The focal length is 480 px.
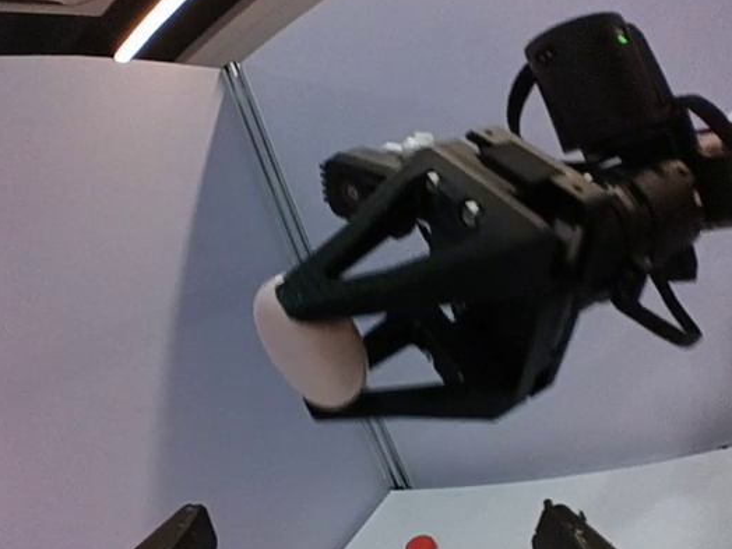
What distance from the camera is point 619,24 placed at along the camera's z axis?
17.8cm

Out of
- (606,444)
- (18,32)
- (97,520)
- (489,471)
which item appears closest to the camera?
(97,520)

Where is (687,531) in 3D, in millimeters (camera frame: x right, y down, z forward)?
(415, 328, 453)

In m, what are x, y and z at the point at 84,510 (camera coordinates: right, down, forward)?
(-0.339, 0.279, 0.453)

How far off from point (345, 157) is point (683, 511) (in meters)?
0.635

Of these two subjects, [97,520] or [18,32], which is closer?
[97,520]

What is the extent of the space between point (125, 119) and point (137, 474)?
0.527 meters

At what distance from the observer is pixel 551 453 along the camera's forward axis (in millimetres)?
777

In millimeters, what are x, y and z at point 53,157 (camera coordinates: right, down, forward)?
(-429, -164, 546)

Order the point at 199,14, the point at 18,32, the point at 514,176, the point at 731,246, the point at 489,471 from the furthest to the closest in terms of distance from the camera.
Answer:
the point at 199,14 → the point at 18,32 → the point at 489,471 → the point at 731,246 → the point at 514,176

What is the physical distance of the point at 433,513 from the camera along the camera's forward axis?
0.766 m

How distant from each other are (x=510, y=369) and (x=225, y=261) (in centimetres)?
66.4

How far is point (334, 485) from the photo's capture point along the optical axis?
80.4cm

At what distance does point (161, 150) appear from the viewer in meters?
0.711

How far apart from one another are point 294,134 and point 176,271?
1.189 feet

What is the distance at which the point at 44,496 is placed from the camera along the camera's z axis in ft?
1.375

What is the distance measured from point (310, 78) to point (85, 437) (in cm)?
69.9

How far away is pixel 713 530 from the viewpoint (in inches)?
16.91

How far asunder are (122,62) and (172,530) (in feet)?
2.674

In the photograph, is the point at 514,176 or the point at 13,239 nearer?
the point at 514,176

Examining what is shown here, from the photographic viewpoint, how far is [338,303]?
13.5 centimetres

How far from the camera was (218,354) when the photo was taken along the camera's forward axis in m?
0.700

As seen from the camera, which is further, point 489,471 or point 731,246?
point 489,471
